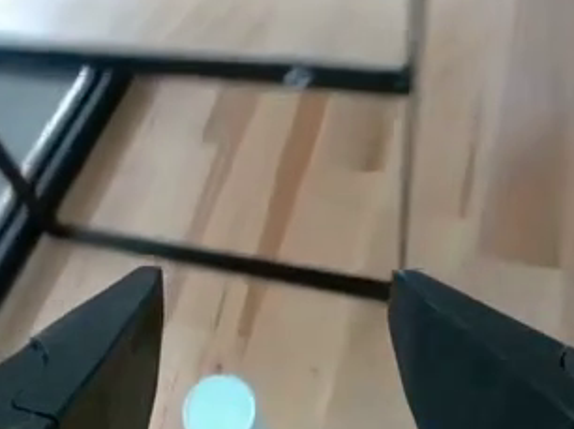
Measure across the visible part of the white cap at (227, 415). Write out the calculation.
Real span ~ 2.5 cm
Edge pixels: (182, 415), (254, 415)
Apparent span = 254 - 182 = 72 px
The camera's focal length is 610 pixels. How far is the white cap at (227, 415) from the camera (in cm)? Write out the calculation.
Depth = focal length * real span / apparent span = 610 * 2.5 / 72 = 21.2 cm
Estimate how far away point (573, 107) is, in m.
0.335
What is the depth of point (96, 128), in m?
0.391
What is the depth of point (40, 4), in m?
0.232
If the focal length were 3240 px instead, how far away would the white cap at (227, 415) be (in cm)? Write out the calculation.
Depth = focal length * real span / apparent span = 3240 * 2.5 / 72 = 112.5 cm
